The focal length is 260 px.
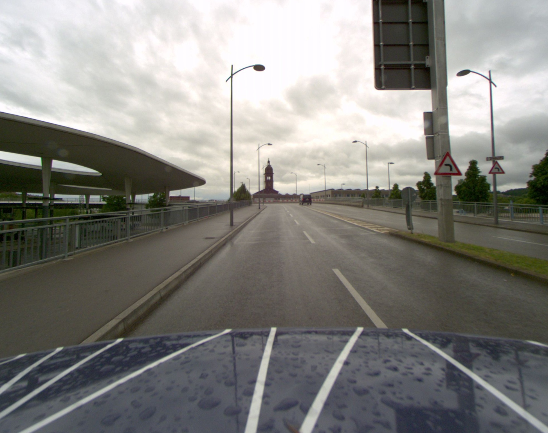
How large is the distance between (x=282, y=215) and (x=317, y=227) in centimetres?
982

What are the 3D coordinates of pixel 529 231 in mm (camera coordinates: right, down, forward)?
(11881, 707, 12004)

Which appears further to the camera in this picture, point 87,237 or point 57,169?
point 57,169

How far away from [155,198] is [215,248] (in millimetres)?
73262

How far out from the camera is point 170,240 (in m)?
9.41

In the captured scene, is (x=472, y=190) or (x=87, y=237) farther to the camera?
(x=472, y=190)

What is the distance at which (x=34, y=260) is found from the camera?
17.1 ft

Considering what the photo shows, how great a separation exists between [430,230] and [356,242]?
234 inches

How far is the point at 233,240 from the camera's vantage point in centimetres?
1044

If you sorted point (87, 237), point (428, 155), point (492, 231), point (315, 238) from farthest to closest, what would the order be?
point (492, 231) > point (315, 238) > point (428, 155) > point (87, 237)

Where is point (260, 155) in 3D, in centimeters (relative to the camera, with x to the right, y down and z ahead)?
(-187, -807, 3335)

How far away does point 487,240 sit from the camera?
10.1 meters

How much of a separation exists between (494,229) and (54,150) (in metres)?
25.1

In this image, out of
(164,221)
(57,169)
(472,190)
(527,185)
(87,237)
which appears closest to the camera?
(87,237)

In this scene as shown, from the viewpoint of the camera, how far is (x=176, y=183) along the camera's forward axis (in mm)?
32001

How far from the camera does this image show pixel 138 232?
29.8ft

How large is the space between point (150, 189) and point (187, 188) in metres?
5.74

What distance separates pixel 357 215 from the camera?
2230 cm

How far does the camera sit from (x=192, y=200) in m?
74.5

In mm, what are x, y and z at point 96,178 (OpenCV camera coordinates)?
(-20679, -4467, 29522)

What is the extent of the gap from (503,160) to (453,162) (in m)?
9.59

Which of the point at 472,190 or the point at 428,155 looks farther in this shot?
the point at 472,190

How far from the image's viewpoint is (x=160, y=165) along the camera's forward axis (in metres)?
22.5
